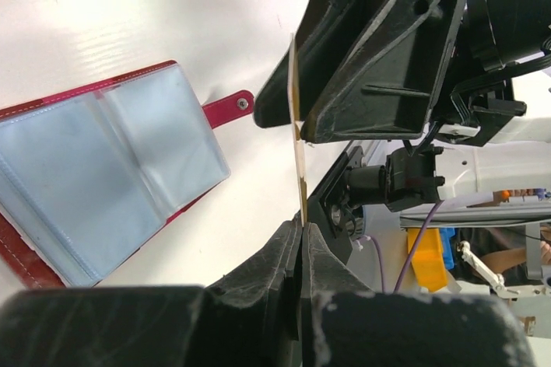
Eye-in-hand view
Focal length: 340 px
**Report fingertip-to-card holder at column 99, row 161 range. A rough figure will do. Answer in a sentence.**
The separation between the fingertips and the card holder at column 99, row 161 measures 14 centimeters.

**what's the forward distance to the gold credit card at column 293, row 85 from the fingertips along the gripper's pointing direction
A rough figure will do. Answer in a sentence.**
Looking down the gripper's axis, the fingertips are behind the gold credit card at column 293, row 85 by 5 centimeters.

